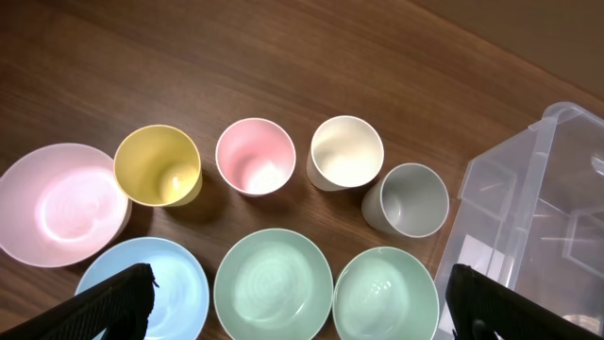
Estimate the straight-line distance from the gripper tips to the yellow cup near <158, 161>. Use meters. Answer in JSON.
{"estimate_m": 0.295}

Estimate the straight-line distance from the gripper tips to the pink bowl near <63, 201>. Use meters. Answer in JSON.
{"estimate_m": 0.354}

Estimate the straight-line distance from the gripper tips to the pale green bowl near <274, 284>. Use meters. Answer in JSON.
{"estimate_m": 0.271}

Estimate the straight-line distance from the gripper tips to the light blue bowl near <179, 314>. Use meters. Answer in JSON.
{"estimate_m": 0.290}

